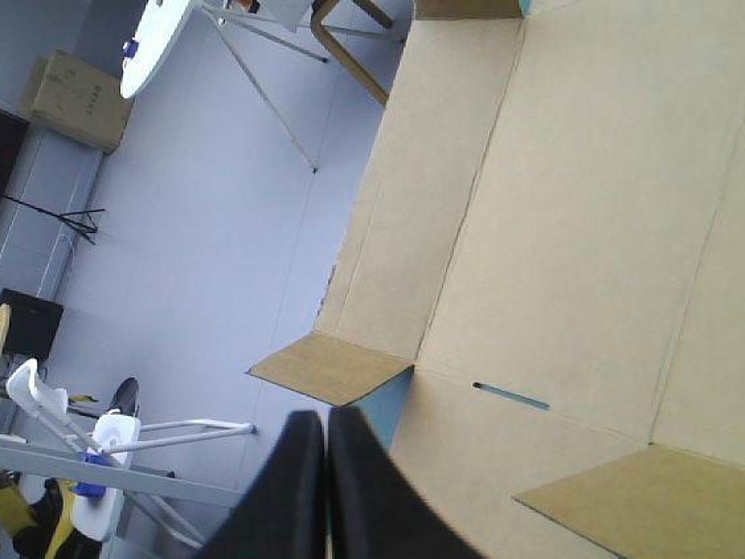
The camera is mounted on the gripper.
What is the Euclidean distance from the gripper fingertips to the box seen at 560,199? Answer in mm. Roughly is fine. 351
